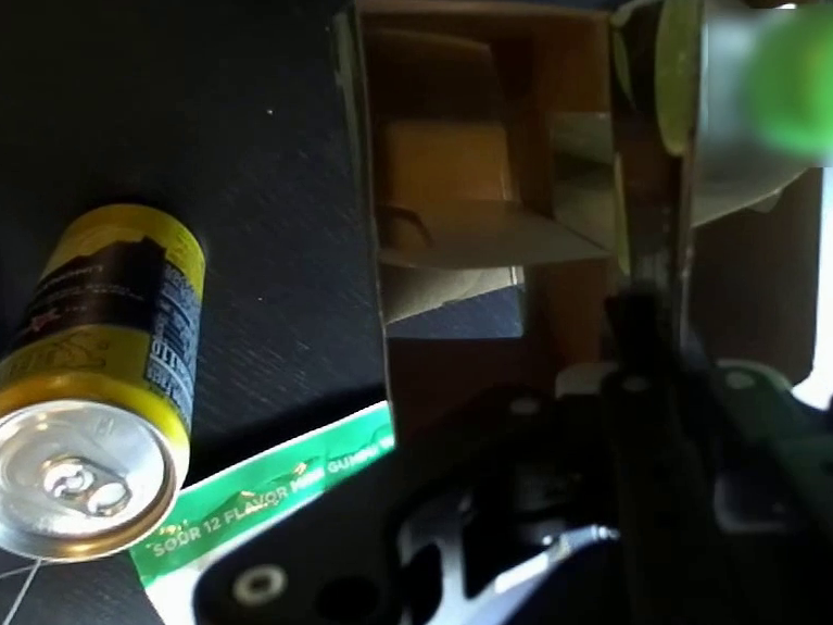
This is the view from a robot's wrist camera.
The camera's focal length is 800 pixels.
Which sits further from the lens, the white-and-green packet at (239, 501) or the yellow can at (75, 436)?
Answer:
the white-and-green packet
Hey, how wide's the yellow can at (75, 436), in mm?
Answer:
56 mm
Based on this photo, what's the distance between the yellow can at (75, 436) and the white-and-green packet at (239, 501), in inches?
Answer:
7.4 in
